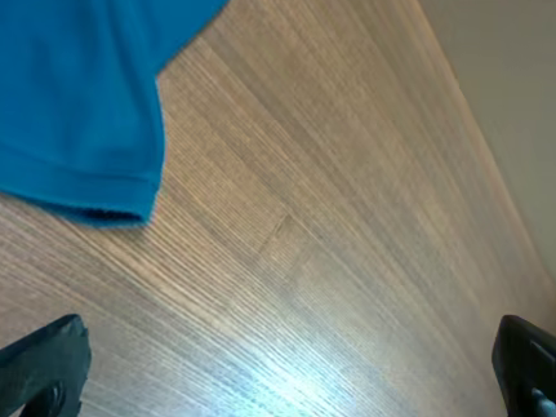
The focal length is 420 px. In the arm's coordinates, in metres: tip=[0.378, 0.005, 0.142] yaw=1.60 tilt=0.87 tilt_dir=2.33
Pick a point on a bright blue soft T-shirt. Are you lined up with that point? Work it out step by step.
Bright blue soft T-shirt: pixel (31, 39)
Spot straight below the gripper: (87, 270)
Gap right in the image ≈ -0.033 m
Gap up in the image ≈ 0.107 m
Image right, in the arm's axes = (cos(yaw), sin(yaw)) = (cos(1.60), sin(1.60)) = (-0.029, 1.000)
Image up, in the arm's axes = (-sin(yaw), cos(yaw)) = (-1.000, -0.029)
Move = gap right * image right + gap up * image up = -0.033 * (-0.029, 1.000) + 0.107 * (-1.000, -0.029) = (-0.106, -0.036) m
Goal = tip + move = (0.378, 0.005) + (-0.106, -0.036) = (0.272, -0.031) m
Length of the move = sqrt((-0.106)^2 + (-0.036)^2) = 0.112 m
Lined up (within 0.02 m)? 0.112 >= 0.02, so no
